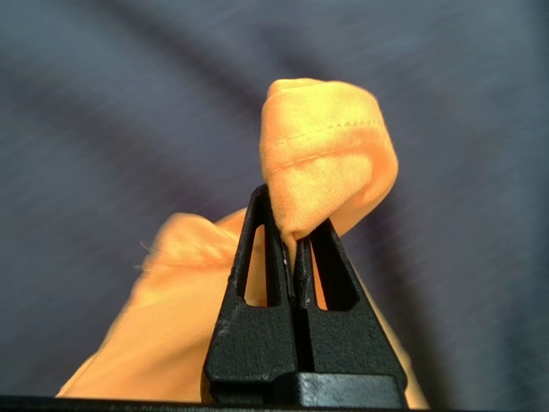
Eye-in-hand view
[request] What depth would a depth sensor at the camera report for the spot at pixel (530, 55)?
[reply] 21.7 cm
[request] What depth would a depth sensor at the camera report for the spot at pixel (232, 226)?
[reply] 17.6 cm
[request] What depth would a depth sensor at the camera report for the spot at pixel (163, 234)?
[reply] 17.1 cm
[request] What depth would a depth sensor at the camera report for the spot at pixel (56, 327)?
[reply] 16.0 cm
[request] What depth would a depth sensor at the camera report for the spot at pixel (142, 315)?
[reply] 15.5 cm
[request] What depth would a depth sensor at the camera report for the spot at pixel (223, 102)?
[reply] 18.2 cm
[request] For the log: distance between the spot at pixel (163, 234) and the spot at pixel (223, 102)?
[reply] 7.1 cm
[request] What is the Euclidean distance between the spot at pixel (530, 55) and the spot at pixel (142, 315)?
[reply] 24.8 cm
